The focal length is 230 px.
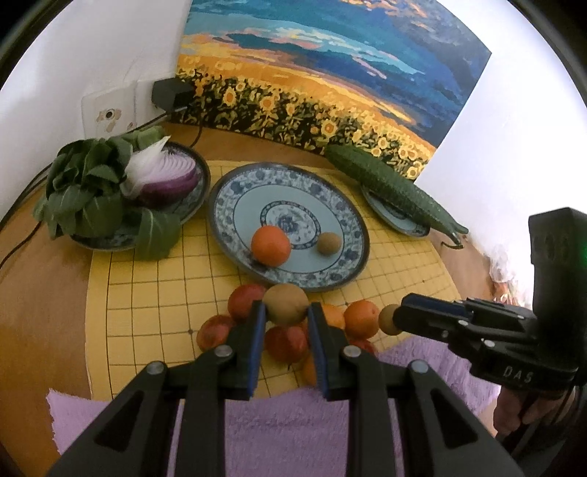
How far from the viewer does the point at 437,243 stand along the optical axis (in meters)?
0.345

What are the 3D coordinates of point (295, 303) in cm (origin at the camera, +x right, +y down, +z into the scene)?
(0.7, 3.0, 12.0)

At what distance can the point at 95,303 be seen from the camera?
0.132 meters

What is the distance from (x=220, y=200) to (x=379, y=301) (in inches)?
7.80

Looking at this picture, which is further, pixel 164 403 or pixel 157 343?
pixel 157 343

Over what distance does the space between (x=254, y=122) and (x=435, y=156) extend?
1.183ft

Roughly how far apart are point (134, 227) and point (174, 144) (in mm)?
138

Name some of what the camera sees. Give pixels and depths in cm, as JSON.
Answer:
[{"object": "long cucumber", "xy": [396, 187], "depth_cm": 29.3}, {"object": "purple towel", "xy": [256, 421], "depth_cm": 11.7}, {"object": "plate", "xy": [396, 217], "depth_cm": 32.6}, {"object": "brown kiwi", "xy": [329, 243], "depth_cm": 21.6}, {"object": "cut red onion", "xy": [165, 176], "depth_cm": 16.2}, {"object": "yellow grid mat", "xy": [146, 293], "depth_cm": 15.5}]

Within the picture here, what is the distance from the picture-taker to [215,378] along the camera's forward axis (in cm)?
6.4

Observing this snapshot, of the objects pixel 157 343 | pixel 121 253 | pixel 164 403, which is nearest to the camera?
pixel 164 403

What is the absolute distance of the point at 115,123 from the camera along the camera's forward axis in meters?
0.228

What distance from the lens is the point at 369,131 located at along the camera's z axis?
0.334 m

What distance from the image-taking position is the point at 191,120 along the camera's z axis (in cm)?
32.5

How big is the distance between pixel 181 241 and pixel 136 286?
61 mm

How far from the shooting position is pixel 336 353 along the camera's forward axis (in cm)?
7.9

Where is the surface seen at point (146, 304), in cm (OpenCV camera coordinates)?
(-10.9, 4.4, 15.0)

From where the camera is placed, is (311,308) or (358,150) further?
(358,150)

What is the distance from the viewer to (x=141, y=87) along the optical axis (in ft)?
0.743
